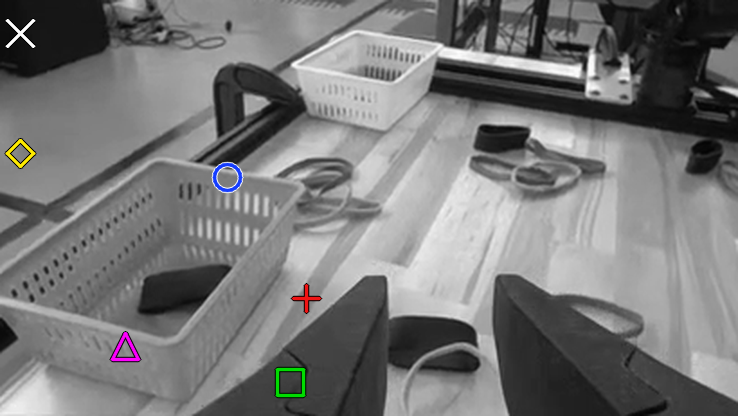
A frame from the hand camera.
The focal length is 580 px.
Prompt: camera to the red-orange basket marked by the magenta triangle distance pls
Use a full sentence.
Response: The distance from the camera to the red-orange basket marked by the magenta triangle is 27 centimeters.

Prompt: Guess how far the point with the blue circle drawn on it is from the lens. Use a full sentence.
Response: From the look of it, the point with the blue circle drawn on it is 39 centimeters from the camera.

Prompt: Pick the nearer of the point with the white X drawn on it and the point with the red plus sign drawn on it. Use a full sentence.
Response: The nearer to the camera, of the point with the white X drawn on it and the point with the red plus sign drawn on it, is the point with the red plus sign drawn on it.

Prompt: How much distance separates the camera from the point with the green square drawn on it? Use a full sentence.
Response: From the look of it, the point with the green square drawn on it is 7 centimeters from the camera.

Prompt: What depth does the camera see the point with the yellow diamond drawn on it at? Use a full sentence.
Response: The photo places the point with the yellow diamond drawn on it at a depth of 240 centimeters.

